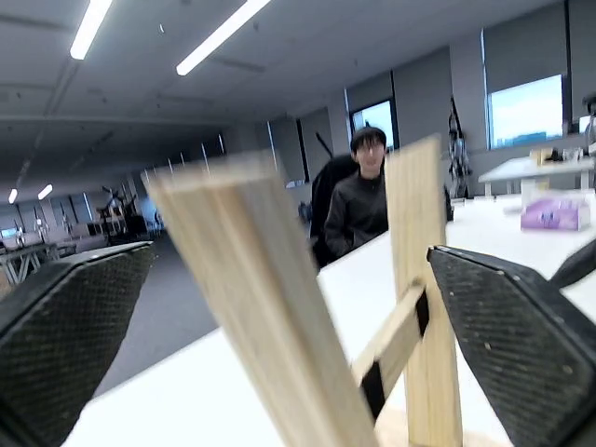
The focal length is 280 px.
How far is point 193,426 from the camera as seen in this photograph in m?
0.324

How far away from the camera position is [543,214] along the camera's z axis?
720 millimetres
